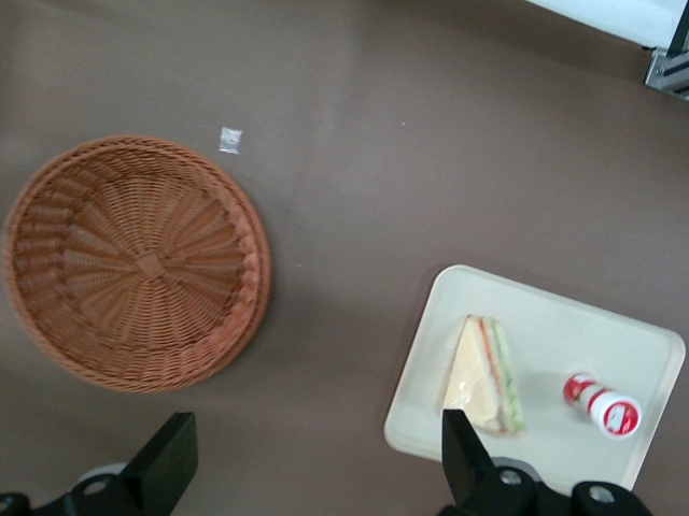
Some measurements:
How far should I advance the hand so its fingertips are level with the reddish-brown wicker basket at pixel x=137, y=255? Reply in plain English. Looks like 35.3 cm.
Quick one: lateral offset from the jaws to the reddish-brown wicker basket? Reply in plain English. It's 24.4 cm to the left.
